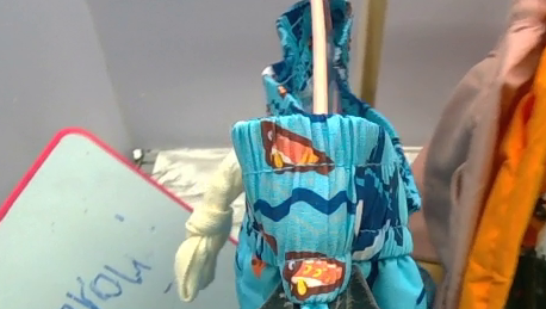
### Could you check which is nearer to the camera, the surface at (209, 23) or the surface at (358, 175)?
The surface at (358, 175)

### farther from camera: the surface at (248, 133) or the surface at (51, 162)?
The surface at (51, 162)

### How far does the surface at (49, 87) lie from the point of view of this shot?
25.8 inches

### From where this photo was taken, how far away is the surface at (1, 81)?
22.2 inches

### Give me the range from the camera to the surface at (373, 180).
5.2 inches

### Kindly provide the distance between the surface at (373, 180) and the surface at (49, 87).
23.6 inches

